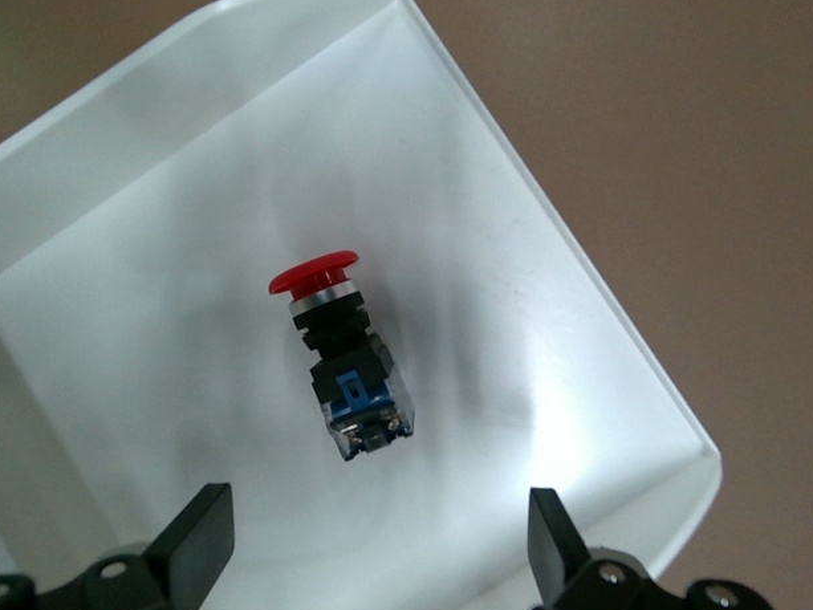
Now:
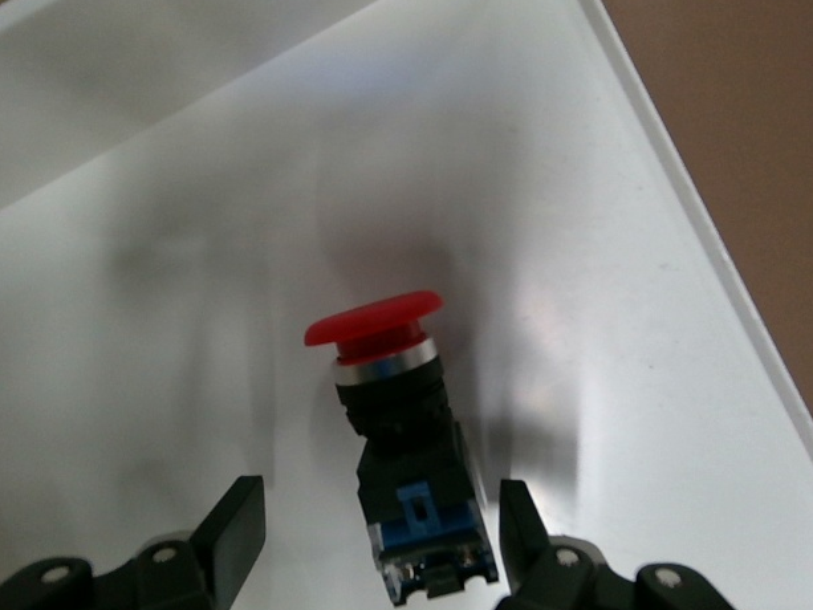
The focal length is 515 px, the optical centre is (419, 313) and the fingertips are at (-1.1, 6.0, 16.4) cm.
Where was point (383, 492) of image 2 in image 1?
[328, 381]
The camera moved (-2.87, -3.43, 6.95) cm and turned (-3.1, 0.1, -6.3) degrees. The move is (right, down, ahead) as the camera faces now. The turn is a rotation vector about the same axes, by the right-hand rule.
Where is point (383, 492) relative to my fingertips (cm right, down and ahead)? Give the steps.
Same point in image 1: (328, 381)
Lens distortion: small
Corrected for the turn = (328, 381) rotated by (3.1, -0.1, 6.3) degrees = (322, 343)
Disparity in y = 343 - 492 = -149 px
Pixels from centre = 343 - 313 = 30 px
Depth = (focal length * move down - pixels from centre * move ahead) / disparity = (515 * (-3.43) - 30 * 6.95) / (-149) = (-1766.45 - 208.5) / (-149) = -1974.95 / (-149) = 13.3 cm
Right of the camera = (x - centre x) * depth / focal length = (383 - 419) * 13.3 / 515 = -0.9 cm
Down from the camera = (y - centre y) * depth / focal length = (492 - 313) * 13.3 / 515 = 4.6 cm
From the fingertips = (right, down, depth) - fingertips = (-0.9, 4.6, 13.3) - (-1.1, 6.0, 16.4) = (0.2, -1.4, -3.1) cm
Would the fingertips close on that exact spot? maybe
